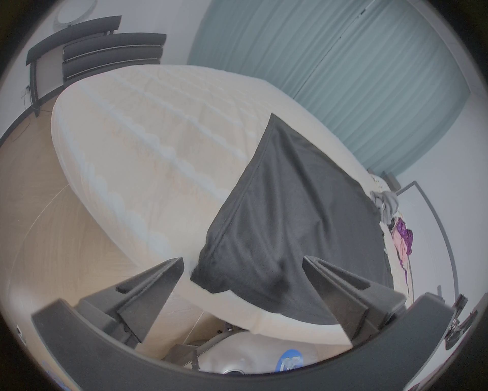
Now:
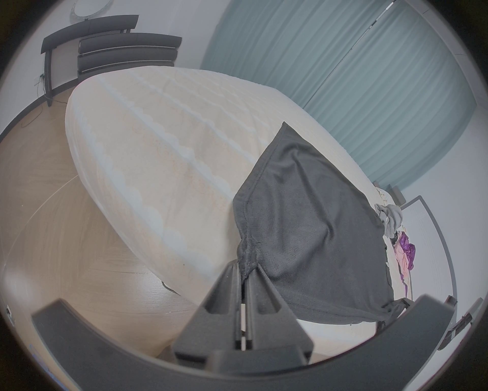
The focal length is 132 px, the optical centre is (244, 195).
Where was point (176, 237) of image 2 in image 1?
[160, 241]
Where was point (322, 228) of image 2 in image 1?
[316, 219]
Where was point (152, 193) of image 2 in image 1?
[134, 197]
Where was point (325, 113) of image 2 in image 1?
[316, 102]
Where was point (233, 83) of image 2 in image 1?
[219, 76]
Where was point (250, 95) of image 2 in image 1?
[236, 88]
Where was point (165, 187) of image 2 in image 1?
[147, 190]
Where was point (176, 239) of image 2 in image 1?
[161, 242]
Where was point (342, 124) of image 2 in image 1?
[333, 113]
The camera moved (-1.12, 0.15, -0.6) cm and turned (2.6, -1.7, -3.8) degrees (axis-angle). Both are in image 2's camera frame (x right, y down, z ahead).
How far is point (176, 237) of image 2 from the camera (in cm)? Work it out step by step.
In image 1: (160, 241)
Lens distortion: too large to triangulate
Depth ≈ 10.2 cm
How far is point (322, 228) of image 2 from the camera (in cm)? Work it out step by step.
In image 1: (316, 219)
Lens distortion: too large to triangulate
Depth ≈ 17.2 cm
